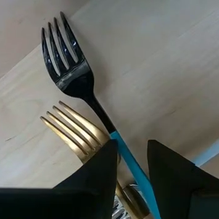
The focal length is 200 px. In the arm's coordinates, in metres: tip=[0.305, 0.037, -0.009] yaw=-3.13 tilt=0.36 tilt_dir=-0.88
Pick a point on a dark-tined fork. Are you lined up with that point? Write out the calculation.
Dark-tined fork: at (68, 61)
Going straight down, the gripper lands at: (132, 145)
Offset right in the picture ≈ -0.033 m
Offset up in the picture ≈ 0.046 m
Picture right, in the arm's axes = (cos(yaw), sin(yaw)) = (cos(-3.13), sin(-3.13)) = (-1.000, -0.012)
Picture up, in the arm's axes = (-sin(yaw), cos(yaw)) = (0.012, -1.000)
Move = offset right × picture right + offset up × picture up = -0.033 × (-1.000, -0.012) + 0.046 × (0.012, -1.000) = (0.034, -0.046) m
New position = tip + move = (0.305, 0.037) + (0.034, -0.046) = (0.339, -0.009) m
Length of the move = √(0.034² + (-0.046)²) = 0.057 m
Lined up (within 0.02 m)? 0.057 ≥ 0.02, so no
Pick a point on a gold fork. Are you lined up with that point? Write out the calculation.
Gold fork: at (70, 128)
Going straight down, the gripper lands at: (132, 145)
Offset right in the picture ≈ -0.037 m
Offset up in the picture ≈ 0.008 m
Picture right, in the arm's axes = (cos(yaw), sin(yaw)) = (cos(-3.13), sin(-3.13)) = (-1.000, -0.012)
Picture up, in the arm's axes = (-sin(yaw), cos(yaw)) = (0.012, -1.000)
Move = offset right × picture right + offset up × picture up = -0.037 × (-1.000, -0.012) + 0.008 × (0.012, -1.000) = (0.037, -0.008) m
New position = tip + move = (0.305, 0.037) + (0.037, -0.008) = (0.342, 0.029) m
Length of the move = √(0.037² + (-0.008)²) = 0.038 m
Lined up (within 0.02 m)? 0.038 ≥ 0.02, so no
